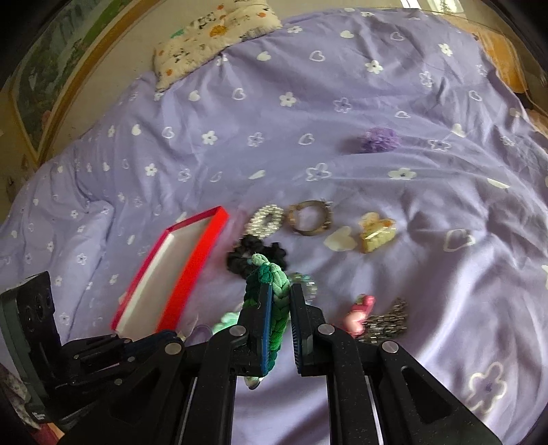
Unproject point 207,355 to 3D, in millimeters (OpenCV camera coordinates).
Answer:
(-25, 43, 63)

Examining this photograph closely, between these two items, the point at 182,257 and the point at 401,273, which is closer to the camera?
the point at 401,273

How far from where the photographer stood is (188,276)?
0.287 metres

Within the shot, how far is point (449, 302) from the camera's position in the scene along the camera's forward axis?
0.117 metres

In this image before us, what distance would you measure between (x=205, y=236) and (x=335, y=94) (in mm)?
435

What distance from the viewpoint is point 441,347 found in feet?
0.348

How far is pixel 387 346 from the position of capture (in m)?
0.066

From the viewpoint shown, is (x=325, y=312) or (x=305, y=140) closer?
(x=325, y=312)

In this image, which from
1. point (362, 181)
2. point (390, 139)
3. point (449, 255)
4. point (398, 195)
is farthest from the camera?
point (390, 139)

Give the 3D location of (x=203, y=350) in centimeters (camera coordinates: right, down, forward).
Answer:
(-3.0, 4.7, 7.2)

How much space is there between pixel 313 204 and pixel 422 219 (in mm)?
152

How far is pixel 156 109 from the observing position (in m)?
0.486

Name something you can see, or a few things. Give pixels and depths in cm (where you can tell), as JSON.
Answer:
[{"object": "green braided band", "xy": [279, 295]}, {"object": "red box", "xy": [192, 267], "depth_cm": 29.6}]

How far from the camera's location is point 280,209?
31.7 cm

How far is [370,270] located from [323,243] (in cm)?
7.1

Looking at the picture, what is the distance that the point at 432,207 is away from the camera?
7.82 inches

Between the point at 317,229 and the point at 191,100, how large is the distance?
550 millimetres

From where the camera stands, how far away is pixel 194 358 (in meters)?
0.067
